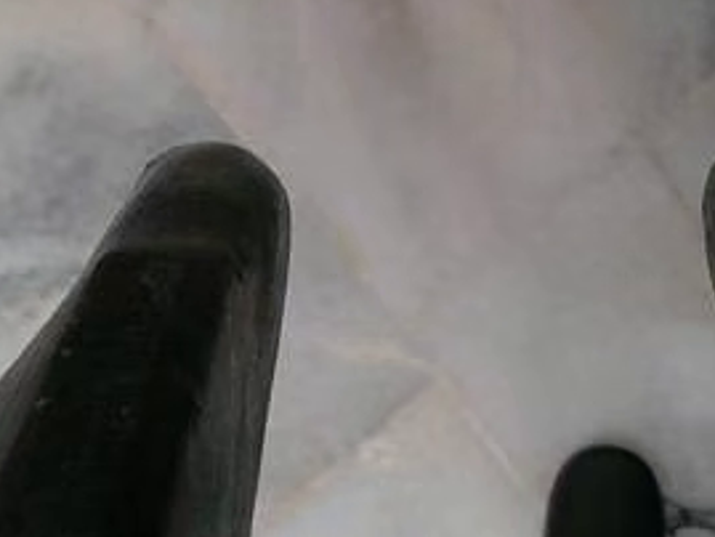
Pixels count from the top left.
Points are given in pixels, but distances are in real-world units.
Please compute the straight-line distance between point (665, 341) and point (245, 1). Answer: 14 inches
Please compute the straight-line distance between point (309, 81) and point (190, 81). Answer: 3 inches
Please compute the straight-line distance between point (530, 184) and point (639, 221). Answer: 3 inches
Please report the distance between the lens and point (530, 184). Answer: 26 inches
